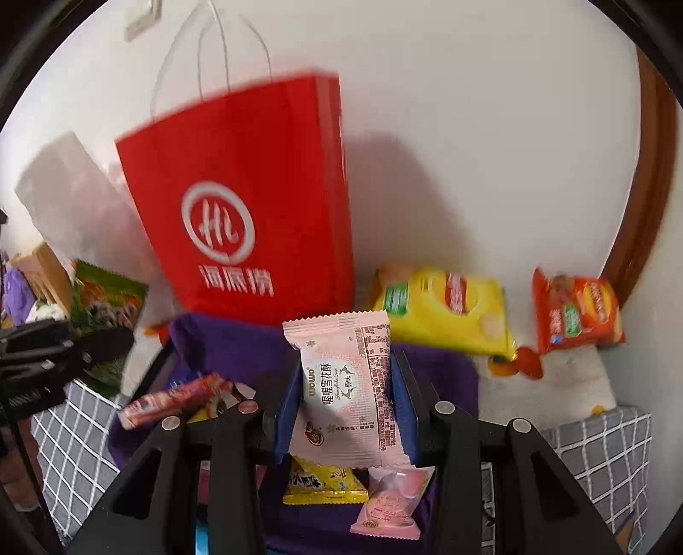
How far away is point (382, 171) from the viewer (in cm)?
29.5

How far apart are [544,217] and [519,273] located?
97 mm

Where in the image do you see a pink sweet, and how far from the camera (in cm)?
(393,504), 14.7 cm

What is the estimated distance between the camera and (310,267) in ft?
0.751

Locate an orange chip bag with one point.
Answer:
(576, 312)

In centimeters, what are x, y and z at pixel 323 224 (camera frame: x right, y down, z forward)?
(-1.8, -5.0, 19.7)

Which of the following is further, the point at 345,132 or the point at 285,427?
the point at 345,132

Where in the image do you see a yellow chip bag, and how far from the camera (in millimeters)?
(448, 312), 277 millimeters

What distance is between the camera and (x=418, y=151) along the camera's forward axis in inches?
10.74

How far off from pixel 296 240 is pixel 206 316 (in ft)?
0.559

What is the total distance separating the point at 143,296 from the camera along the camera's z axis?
142mm

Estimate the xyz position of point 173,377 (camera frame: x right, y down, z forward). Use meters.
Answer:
(-0.206, 0.104, 0.252)

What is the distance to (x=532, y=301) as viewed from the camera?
1.116ft

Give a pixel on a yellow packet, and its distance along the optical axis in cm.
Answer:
(325, 483), 15.5 cm

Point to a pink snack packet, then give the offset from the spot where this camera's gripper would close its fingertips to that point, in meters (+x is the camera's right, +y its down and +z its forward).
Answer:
[346, 384], offset (-0.001, 0.001, -0.030)

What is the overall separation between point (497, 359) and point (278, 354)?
258mm

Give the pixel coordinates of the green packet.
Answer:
(107, 303)

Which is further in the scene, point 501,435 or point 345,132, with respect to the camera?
point 345,132

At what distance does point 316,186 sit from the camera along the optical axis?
6.95 inches

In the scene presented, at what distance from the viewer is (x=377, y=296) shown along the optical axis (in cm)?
29.4

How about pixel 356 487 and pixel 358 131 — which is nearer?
pixel 356 487

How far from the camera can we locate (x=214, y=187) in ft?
0.623

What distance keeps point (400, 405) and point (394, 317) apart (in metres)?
0.188
